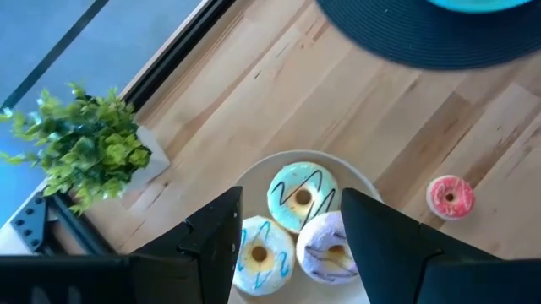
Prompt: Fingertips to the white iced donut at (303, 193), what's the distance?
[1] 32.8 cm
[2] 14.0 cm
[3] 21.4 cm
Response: [3] 21.4 cm

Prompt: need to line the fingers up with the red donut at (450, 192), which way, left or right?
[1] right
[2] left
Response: [1] right

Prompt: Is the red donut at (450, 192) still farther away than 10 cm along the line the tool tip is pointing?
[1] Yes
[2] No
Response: [1] Yes

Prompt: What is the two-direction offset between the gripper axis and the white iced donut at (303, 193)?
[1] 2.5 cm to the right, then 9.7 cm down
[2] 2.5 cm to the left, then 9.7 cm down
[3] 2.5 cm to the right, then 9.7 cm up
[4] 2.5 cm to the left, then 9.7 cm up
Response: [1] 2.5 cm to the right, then 9.7 cm down

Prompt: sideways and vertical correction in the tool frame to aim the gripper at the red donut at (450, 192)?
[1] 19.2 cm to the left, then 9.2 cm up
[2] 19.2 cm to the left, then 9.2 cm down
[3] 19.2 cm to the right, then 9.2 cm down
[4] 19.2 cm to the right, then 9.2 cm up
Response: [3] 19.2 cm to the right, then 9.2 cm down

